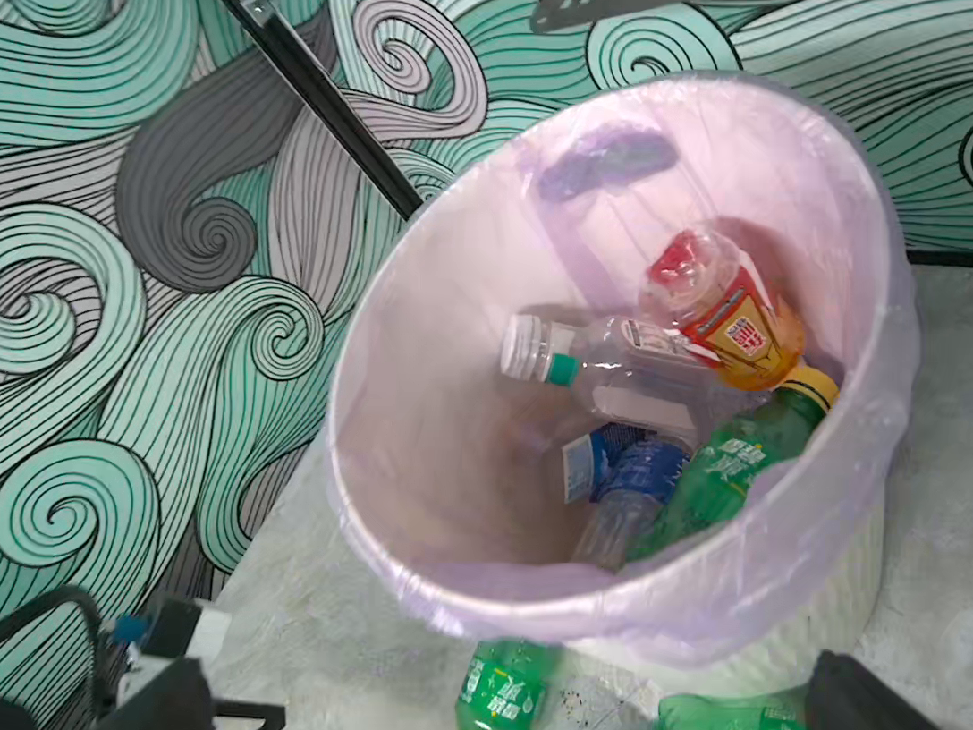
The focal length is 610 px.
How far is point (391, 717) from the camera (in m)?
0.54
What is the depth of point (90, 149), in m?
0.62
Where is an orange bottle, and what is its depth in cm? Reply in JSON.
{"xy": [706, 293], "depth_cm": 35.9}
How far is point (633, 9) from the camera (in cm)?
30.4
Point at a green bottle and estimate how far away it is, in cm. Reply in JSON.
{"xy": [765, 435], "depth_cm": 33.7}
